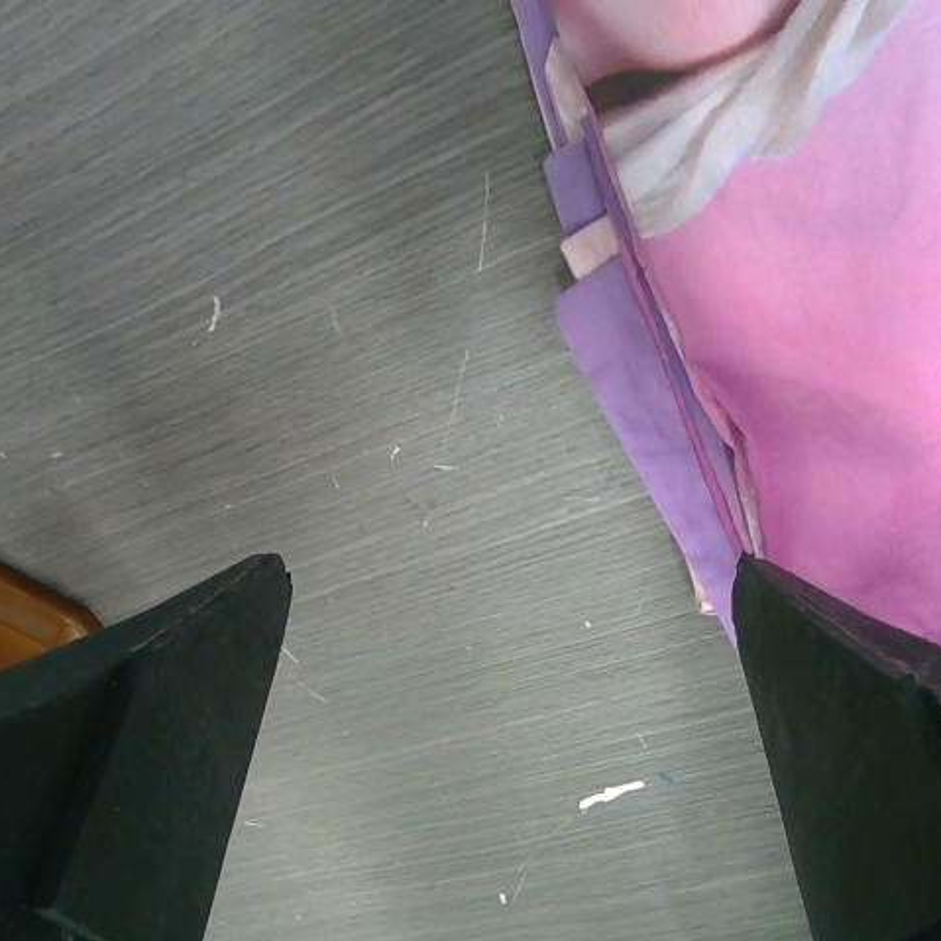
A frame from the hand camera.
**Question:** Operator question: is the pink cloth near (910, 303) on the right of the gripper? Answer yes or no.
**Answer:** yes

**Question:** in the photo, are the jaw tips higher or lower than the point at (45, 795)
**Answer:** higher

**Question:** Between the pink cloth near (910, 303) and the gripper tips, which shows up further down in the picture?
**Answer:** the gripper tips

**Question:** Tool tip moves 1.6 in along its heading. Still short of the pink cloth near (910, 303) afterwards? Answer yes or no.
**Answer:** yes

